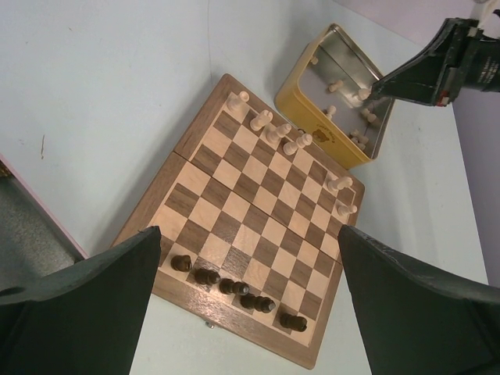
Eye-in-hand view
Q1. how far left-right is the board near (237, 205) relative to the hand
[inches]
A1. 0.7 in to the left

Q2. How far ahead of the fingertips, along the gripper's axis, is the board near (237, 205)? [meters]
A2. about 0.142 m

